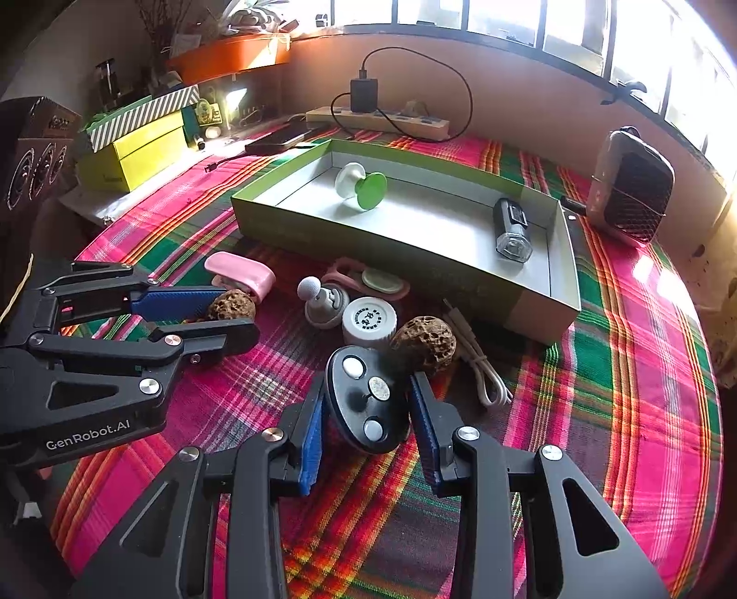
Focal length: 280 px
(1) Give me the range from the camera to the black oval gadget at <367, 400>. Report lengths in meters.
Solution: 0.106
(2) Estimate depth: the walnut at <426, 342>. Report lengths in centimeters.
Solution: 12.0
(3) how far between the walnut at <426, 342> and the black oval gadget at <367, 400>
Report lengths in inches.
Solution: 1.4
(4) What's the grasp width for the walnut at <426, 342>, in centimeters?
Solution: 2.6
